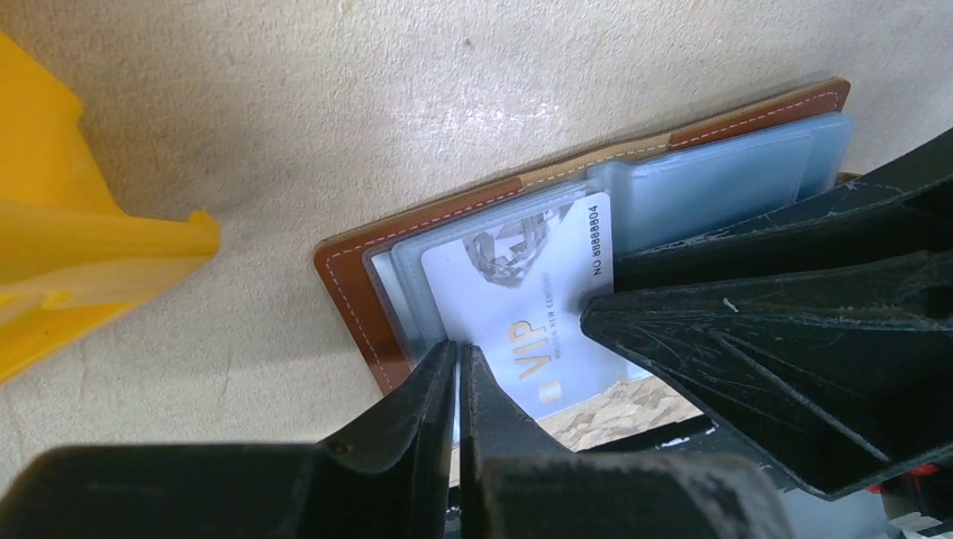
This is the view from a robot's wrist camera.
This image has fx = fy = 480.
Question: how far left-right is the white VIP card relative to the hand
Tell me briefly.
Answer: Roughly 18 mm to the right.

Question: to reach the orange plastic compartment tray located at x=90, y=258 do the jaws go right?
Answer: no

